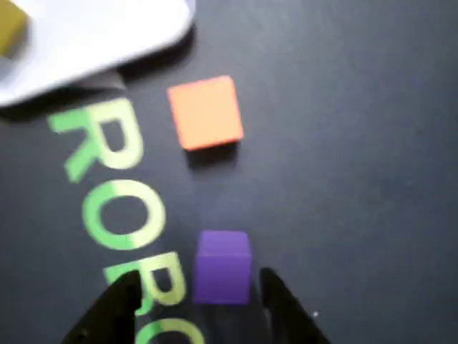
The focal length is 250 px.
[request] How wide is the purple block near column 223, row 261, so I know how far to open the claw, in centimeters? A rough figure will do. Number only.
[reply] 2
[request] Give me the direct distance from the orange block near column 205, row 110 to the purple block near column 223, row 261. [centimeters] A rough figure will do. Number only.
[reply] 6
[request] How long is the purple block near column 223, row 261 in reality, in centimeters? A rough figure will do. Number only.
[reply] 3
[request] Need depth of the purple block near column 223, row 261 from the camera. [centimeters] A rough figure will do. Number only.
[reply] 11
